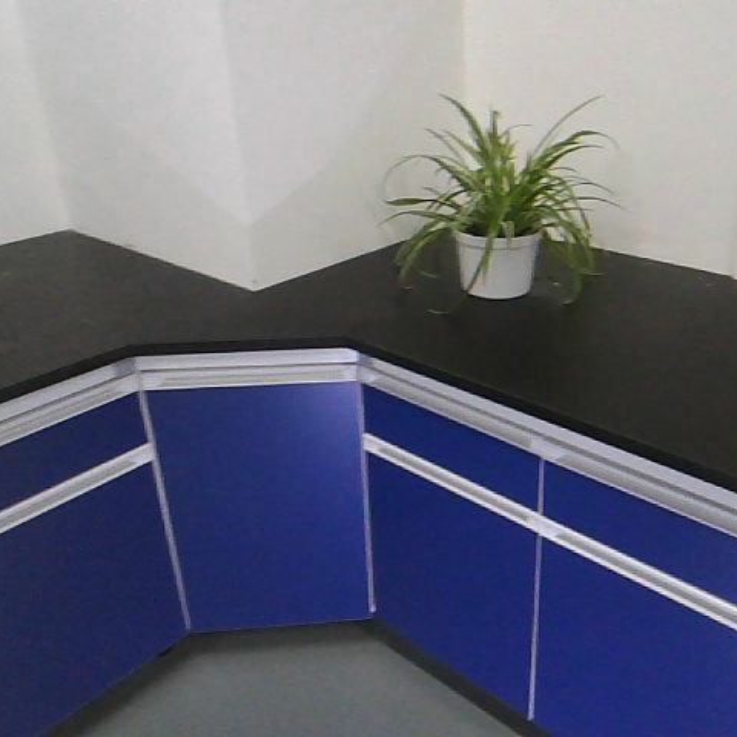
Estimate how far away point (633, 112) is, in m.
1.59
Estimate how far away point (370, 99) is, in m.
1.66
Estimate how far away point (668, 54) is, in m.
1.51
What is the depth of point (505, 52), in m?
1.72
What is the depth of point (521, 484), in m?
1.17
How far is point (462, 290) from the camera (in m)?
1.44
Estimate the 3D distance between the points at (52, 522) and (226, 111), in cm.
78.9
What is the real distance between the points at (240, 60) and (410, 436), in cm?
75.9
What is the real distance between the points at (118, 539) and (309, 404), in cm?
45.0
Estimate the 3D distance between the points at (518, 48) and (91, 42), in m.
0.89
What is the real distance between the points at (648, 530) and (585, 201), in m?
0.89
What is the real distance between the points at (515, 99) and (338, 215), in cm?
49.1
